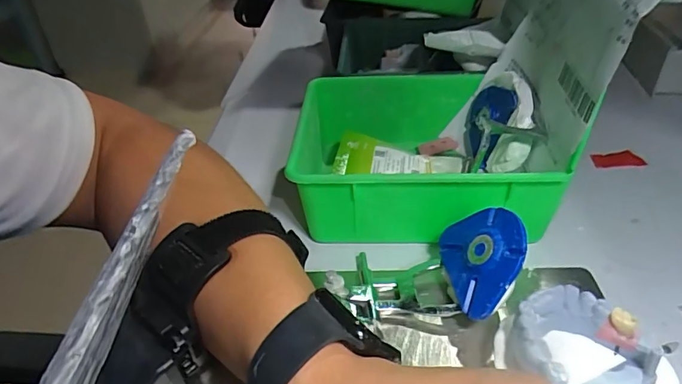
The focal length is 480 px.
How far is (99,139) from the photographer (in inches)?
11.41

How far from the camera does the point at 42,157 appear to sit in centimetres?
25.4

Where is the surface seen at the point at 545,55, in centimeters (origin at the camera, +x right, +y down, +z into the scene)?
(14.1, -9.4, 33.2)

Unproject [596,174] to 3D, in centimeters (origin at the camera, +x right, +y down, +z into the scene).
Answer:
(20.5, -1.4, 38.5)

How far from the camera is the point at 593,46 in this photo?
266mm

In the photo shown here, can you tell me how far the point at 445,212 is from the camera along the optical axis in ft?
1.005

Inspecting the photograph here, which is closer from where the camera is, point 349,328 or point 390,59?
point 349,328

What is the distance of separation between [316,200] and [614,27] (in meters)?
0.191

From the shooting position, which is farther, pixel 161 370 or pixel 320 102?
pixel 320 102

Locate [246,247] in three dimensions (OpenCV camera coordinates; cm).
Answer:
(-4.6, 2.7, 23.5)

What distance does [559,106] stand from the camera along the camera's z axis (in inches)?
11.84

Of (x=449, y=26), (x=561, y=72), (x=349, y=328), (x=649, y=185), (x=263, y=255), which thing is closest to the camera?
(x=349, y=328)

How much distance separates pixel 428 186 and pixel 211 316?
146 mm

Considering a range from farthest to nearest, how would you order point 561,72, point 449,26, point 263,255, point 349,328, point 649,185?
point 449,26, point 649,185, point 561,72, point 263,255, point 349,328

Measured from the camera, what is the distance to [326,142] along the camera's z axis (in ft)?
1.434

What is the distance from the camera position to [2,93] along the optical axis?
9.70 inches

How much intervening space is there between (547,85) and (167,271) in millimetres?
264

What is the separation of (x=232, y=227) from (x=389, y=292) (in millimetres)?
106

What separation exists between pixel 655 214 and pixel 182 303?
31.8 cm

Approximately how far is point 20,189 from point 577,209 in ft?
1.142

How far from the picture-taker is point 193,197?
0.256m

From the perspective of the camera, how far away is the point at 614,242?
321mm

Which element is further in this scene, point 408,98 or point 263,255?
point 408,98
